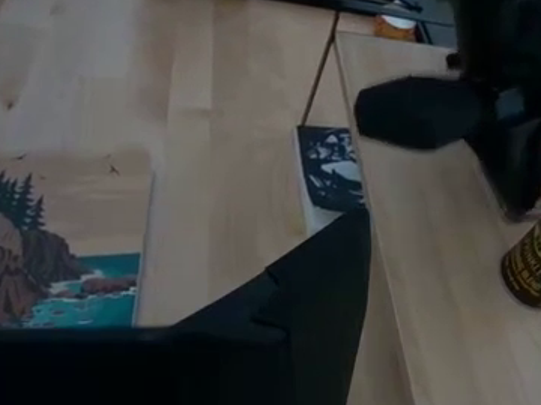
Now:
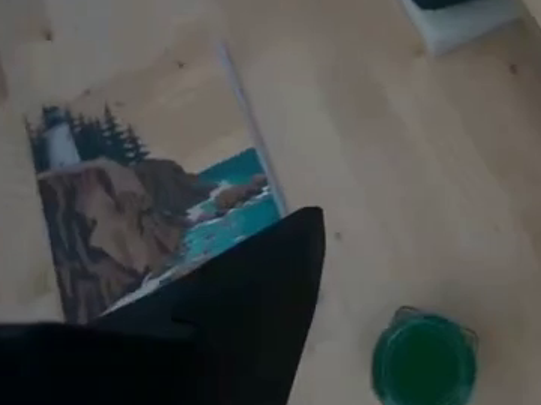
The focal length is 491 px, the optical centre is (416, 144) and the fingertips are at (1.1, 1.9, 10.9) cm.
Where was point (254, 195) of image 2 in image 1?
[119, 291]
